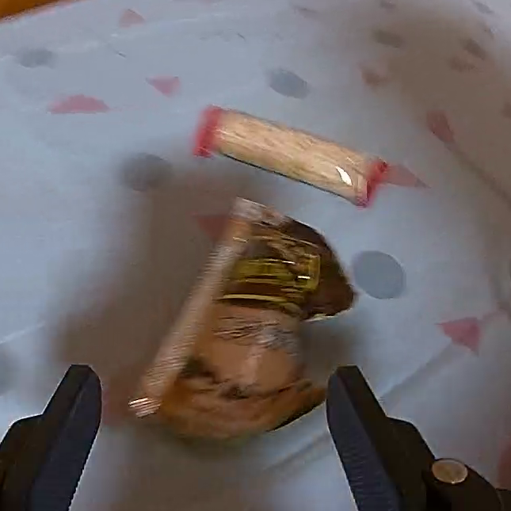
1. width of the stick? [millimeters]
approximately 29 mm
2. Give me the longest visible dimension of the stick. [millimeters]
approximately 116 mm
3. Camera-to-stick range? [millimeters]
approximately 271 mm
